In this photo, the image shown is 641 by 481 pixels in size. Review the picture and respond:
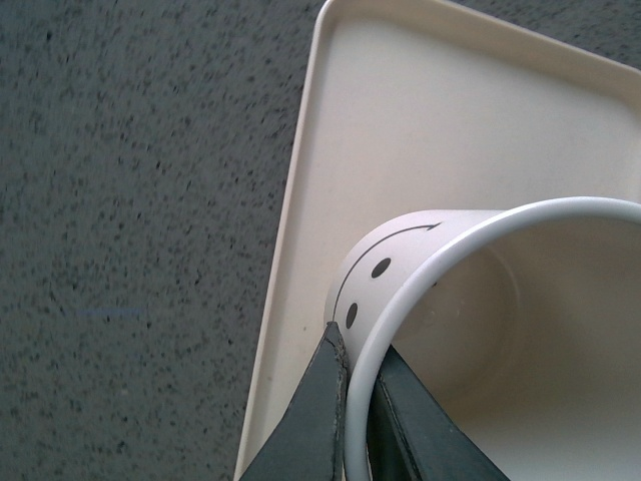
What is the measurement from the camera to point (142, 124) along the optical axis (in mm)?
179

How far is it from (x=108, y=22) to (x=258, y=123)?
0.078 metres

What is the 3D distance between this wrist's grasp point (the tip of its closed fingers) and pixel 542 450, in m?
0.083

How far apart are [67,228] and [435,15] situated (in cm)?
20.7

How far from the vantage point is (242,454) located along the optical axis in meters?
0.185

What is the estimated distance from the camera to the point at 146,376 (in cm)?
18.0

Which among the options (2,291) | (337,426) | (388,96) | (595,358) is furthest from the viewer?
(388,96)

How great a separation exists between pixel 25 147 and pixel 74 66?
0.041 m

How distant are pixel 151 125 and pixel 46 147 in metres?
0.044

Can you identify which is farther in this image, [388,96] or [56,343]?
[388,96]

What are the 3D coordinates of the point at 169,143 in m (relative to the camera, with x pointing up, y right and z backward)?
(0.047, -0.069, -0.182)

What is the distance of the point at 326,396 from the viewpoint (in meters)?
0.071

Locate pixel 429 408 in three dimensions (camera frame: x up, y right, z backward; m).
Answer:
(-0.029, 0.019, -0.069)

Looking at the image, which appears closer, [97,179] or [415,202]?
[97,179]

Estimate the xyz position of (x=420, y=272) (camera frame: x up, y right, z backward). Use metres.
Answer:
(-0.005, 0.019, -0.076)

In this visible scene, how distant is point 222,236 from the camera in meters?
0.189

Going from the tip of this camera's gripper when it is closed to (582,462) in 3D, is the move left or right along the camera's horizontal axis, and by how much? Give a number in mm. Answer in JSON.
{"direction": "right", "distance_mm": 72}

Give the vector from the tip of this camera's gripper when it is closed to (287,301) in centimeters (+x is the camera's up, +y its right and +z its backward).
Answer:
(-0.5, -2.4, -9.2)

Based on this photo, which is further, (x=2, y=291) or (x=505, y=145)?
(x=505, y=145)

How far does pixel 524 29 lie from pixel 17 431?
1.028 feet

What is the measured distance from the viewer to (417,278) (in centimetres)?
7.6

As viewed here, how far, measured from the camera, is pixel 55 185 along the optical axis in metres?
0.171

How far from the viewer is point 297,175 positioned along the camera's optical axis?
193 millimetres

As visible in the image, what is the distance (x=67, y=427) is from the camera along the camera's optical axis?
172mm

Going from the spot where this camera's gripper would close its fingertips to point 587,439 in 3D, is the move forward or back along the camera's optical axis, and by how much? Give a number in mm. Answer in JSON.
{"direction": "forward", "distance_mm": 23}

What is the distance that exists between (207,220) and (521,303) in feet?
0.462

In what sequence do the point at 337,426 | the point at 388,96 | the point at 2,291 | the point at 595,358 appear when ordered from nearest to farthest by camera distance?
1. the point at 337,426
2. the point at 595,358
3. the point at 2,291
4. the point at 388,96
